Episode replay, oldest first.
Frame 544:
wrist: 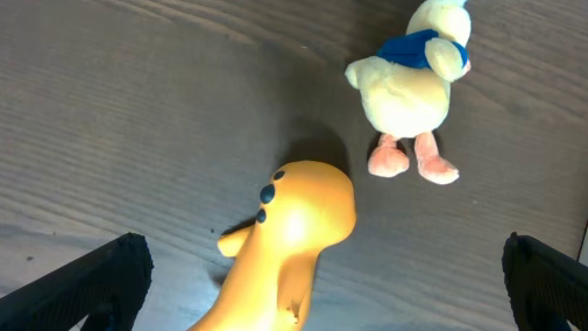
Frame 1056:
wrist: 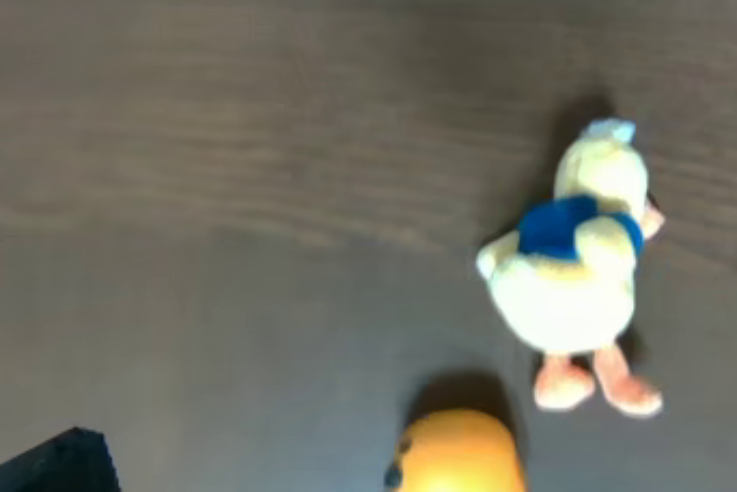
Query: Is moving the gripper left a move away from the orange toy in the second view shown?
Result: yes
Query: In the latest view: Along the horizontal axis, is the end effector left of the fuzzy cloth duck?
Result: yes
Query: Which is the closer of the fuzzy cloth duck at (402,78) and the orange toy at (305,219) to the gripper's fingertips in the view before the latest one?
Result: the orange toy
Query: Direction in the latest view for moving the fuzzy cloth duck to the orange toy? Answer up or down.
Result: down
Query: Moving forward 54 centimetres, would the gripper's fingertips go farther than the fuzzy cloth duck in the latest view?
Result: yes
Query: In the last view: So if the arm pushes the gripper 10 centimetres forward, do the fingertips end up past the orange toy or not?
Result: no
